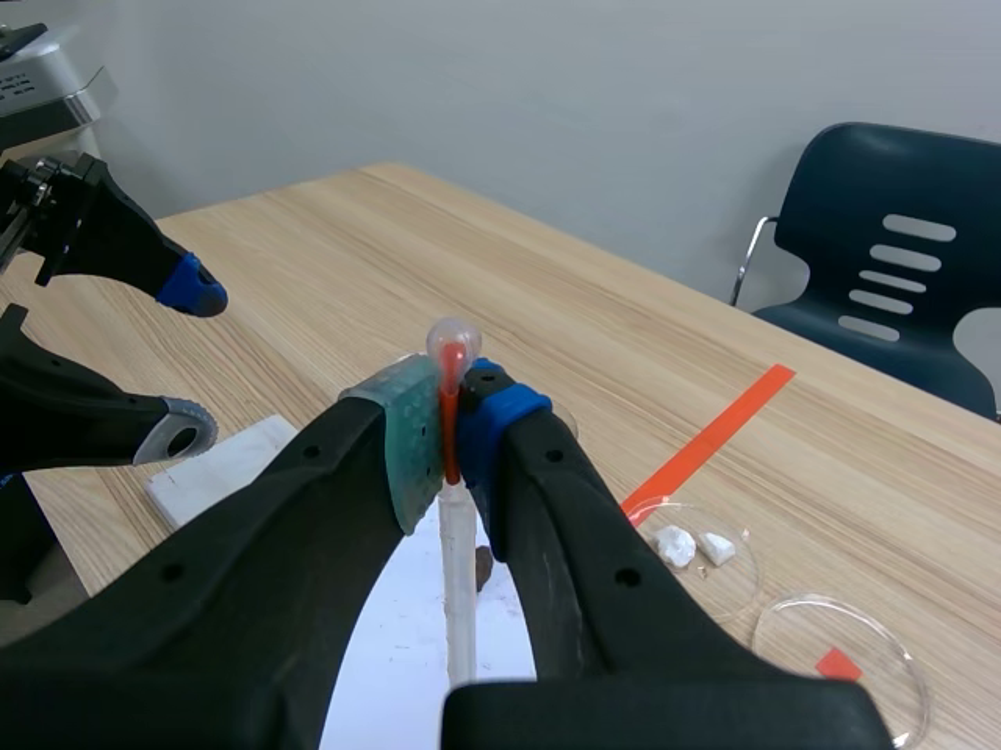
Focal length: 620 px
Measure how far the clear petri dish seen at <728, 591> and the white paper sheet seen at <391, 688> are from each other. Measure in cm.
20.9
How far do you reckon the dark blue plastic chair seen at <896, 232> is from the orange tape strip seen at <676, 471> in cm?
81.2
